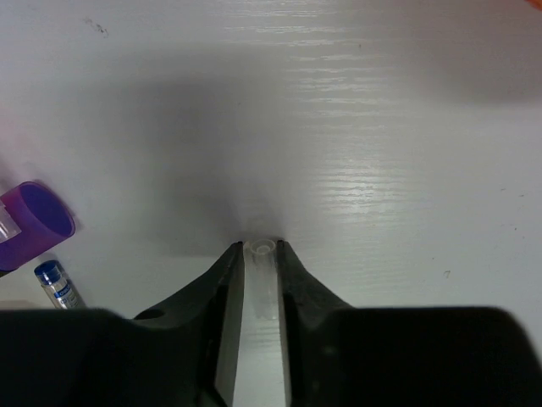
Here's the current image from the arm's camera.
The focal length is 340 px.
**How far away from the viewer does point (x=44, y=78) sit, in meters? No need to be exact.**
0.12 m.

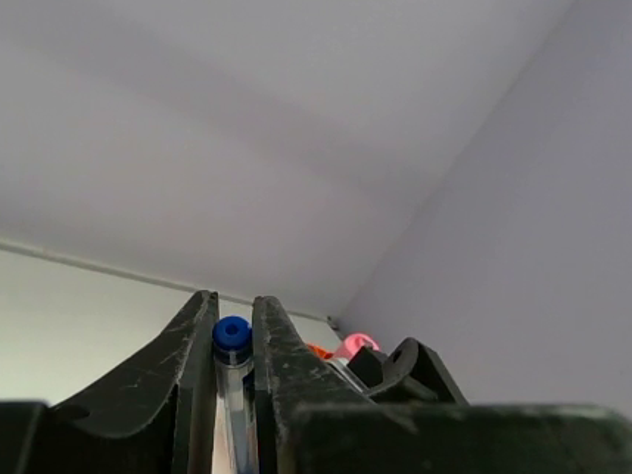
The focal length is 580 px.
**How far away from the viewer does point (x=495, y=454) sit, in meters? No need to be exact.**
0.03 m.

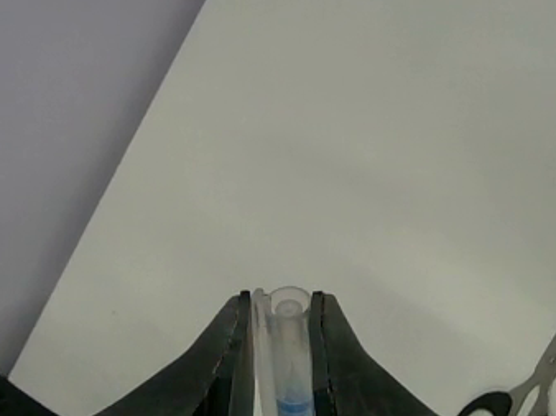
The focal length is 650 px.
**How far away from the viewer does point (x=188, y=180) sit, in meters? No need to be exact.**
0.57 m.

